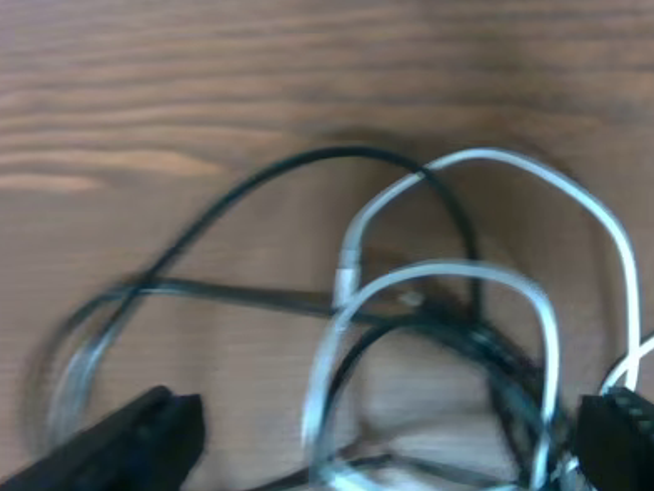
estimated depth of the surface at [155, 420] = 89 millimeters.
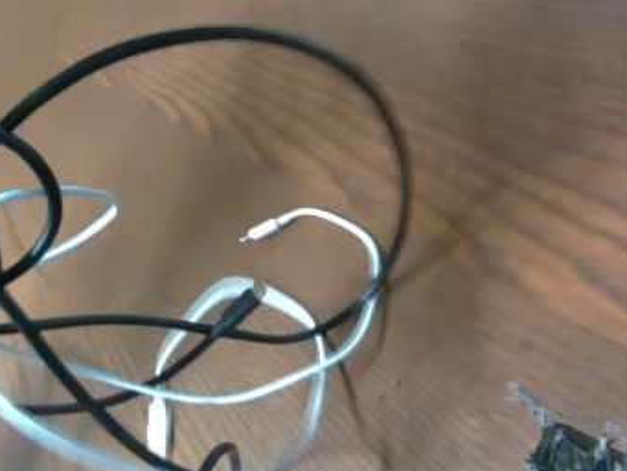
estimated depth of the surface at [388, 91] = 357 millimeters.
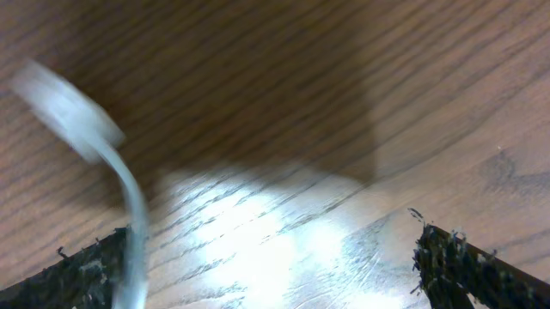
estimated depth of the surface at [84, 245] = 116 millimeters.
